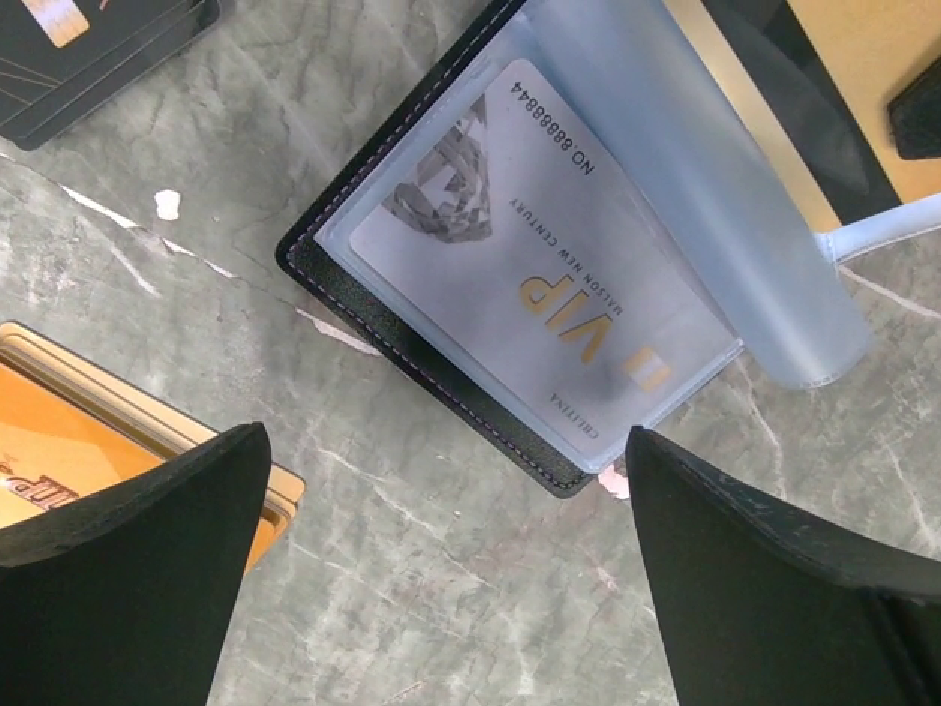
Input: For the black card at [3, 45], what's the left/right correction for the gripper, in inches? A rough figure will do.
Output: left 3 inches
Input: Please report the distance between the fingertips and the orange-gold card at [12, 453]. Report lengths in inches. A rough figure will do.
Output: 4 inches
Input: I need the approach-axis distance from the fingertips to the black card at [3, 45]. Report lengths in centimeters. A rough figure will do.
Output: 5 centimeters
